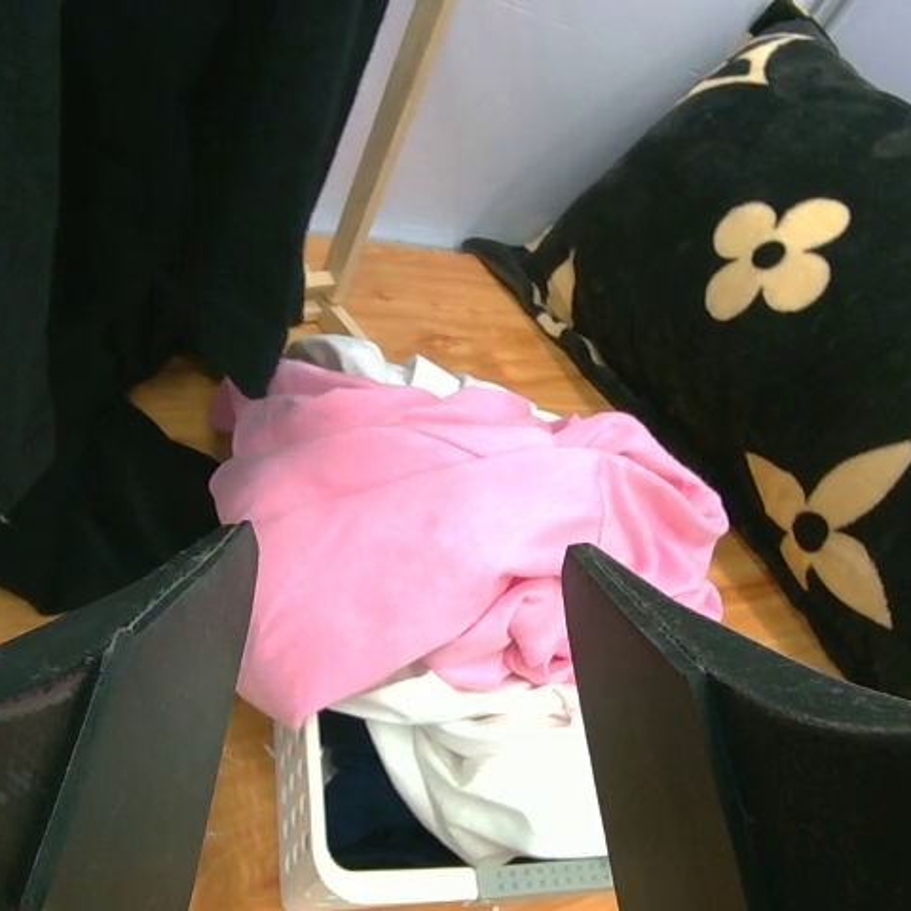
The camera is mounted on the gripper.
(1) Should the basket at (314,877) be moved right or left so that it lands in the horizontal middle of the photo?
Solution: right
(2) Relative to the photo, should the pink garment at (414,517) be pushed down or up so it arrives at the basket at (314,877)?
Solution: down
